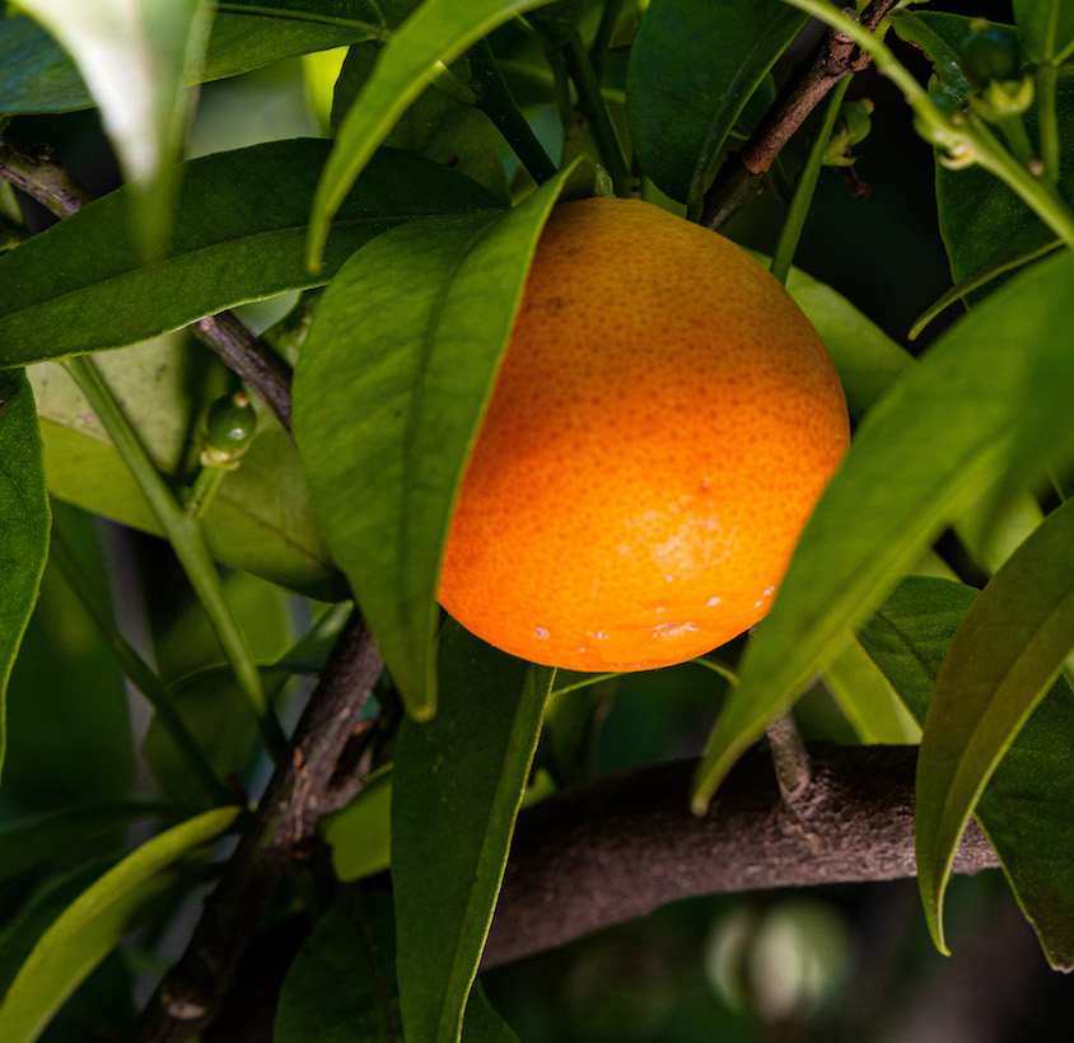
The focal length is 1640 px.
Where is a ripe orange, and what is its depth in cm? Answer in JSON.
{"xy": [641, 447], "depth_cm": 21.4}
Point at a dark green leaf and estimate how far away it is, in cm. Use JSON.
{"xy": [409, 408], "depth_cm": 19.6}
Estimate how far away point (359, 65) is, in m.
0.276
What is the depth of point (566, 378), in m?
0.215
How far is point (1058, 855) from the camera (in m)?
0.253
